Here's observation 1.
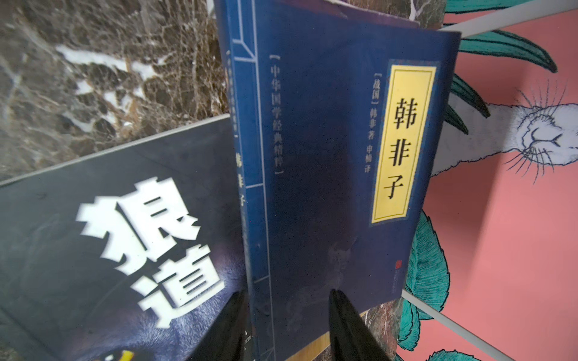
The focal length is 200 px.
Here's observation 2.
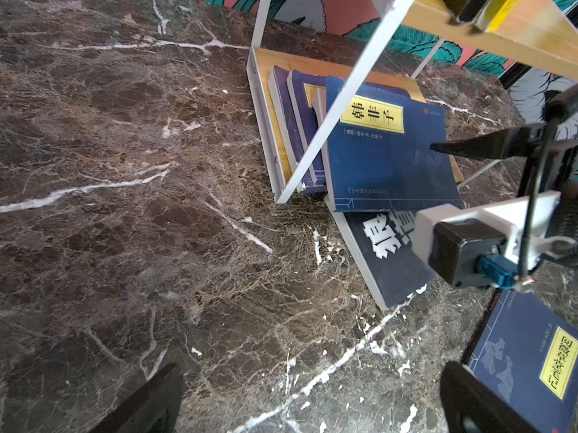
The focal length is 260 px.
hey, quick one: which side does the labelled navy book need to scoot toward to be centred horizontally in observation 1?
right

